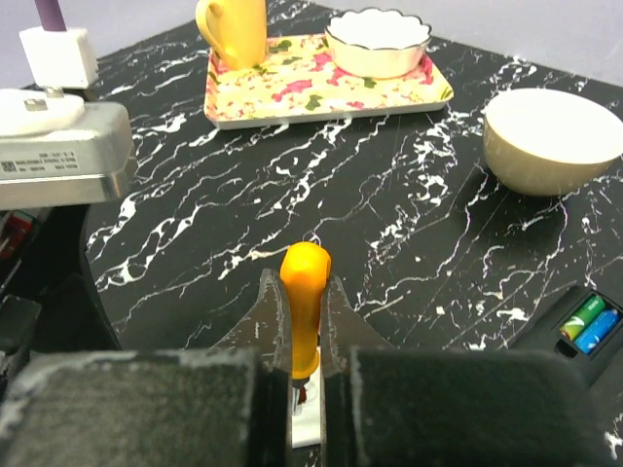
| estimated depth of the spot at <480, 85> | 49.7cm |
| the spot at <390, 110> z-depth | 44.4cm |
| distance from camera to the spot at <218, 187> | 37.4cm |
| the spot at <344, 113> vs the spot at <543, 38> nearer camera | the spot at <344, 113> |
